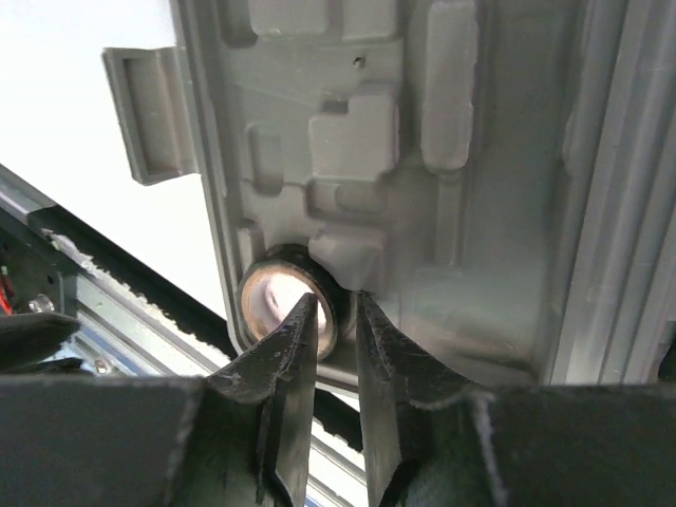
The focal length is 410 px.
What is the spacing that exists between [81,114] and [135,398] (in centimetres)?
20.5

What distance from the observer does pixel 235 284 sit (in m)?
0.164

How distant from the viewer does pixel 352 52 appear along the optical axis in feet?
0.385

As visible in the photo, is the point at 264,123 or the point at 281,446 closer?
the point at 281,446

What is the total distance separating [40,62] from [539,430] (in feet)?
0.799

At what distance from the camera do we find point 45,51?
0.608ft

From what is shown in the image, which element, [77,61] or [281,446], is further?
[77,61]

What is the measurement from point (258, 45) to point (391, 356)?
97mm

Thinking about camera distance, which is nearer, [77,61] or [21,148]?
[77,61]

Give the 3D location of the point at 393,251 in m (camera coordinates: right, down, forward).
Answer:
(0.018, 0.000, 0.140)

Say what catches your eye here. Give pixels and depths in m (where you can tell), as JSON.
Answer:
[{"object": "grey case", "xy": [496, 210], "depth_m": 0.124}, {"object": "black ring", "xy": [277, 256]}]

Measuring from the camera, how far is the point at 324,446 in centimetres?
20.9

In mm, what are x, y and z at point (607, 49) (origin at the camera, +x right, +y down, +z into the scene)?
(58, -44, 88)

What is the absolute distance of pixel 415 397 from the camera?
64 mm

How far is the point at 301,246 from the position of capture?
0.154 meters

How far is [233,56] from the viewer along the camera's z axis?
137mm

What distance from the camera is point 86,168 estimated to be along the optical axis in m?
0.205

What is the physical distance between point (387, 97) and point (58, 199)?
0.203m
